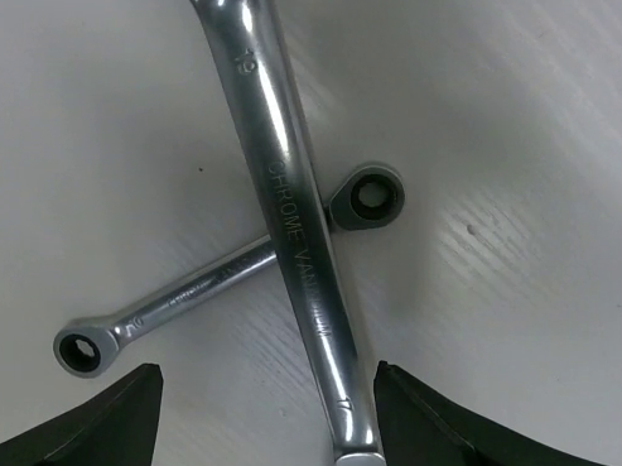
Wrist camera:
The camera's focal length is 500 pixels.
**L/R offset to the silver wrench @ [242, 25] from the tips? Answer in a sentence.**
To be in line with the silver wrench @ [242, 25], the fingertips should slide 0.5cm to the left.

**Is the silver wrench @ [242, 25] beyond where the jaws end up after a 3cm advance along their pointing direction? Answer yes or no.**
yes

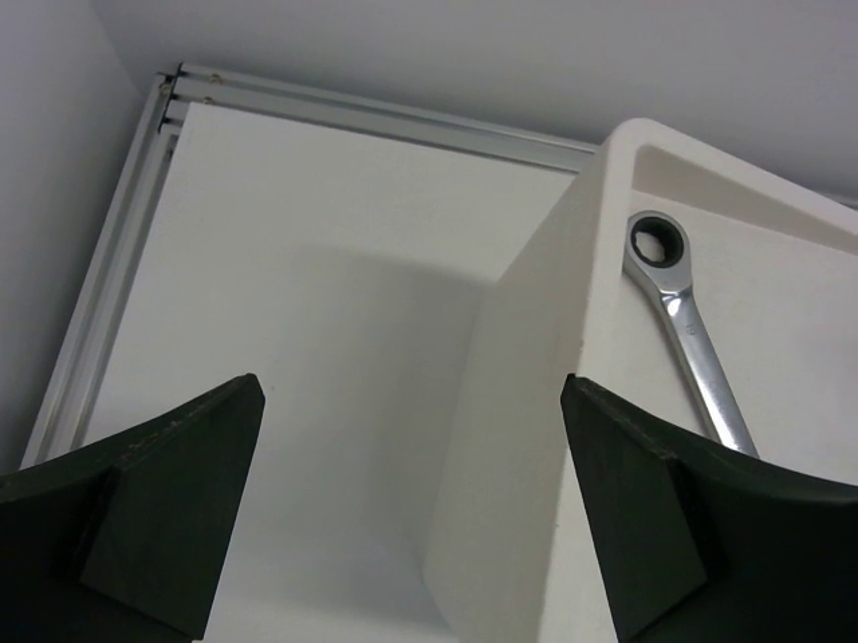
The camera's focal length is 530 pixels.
**L/R offset to the silver wrench @ [662, 277] from the tips? Answer in a sentence.**
To be in line with the silver wrench @ [662, 277], the fingertips should slide 12.1cm to the right.

**Is the silver wrench @ [662, 277] beyond where the jaws end up after a 6cm advance along their pointing direction? Answer yes or no.**
yes

